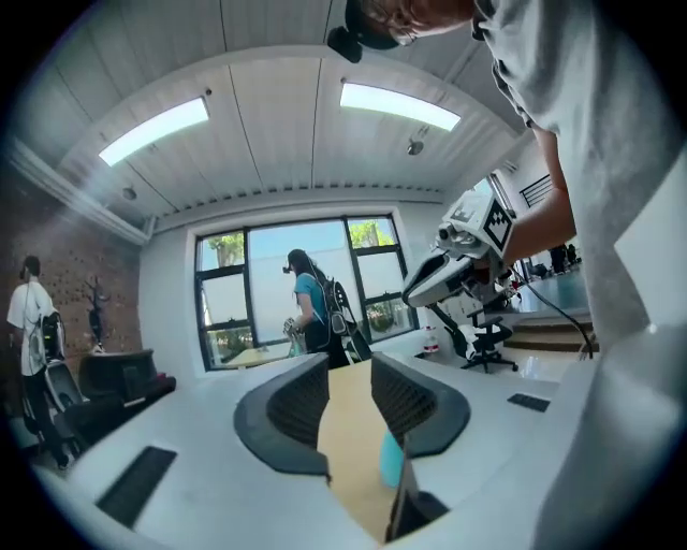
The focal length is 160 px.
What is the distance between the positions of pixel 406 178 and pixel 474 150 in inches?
51.45

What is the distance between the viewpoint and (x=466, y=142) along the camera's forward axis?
5.763 ft

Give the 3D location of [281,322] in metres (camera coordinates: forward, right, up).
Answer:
(2.323, -0.984, -0.748)

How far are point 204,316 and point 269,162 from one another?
96.41 inches

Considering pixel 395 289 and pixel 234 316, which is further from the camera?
pixel 395 289

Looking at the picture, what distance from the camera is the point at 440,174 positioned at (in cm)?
250.8

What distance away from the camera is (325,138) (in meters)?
1.50

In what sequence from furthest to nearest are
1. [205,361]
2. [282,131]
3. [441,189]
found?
[441,189], [205,361], [282,131]

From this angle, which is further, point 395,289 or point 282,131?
point 395,289

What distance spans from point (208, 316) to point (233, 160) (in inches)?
88.92

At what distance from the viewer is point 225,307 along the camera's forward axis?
2177mm

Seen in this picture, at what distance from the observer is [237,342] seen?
2.10m

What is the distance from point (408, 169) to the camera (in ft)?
7.48

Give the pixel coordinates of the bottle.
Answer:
[391, 461]

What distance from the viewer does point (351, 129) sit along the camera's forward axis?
1.46m

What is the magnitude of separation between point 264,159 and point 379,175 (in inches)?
66.16

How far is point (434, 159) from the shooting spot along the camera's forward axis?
2116mm

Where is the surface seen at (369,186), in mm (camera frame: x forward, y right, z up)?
(2543, 398, 1488)
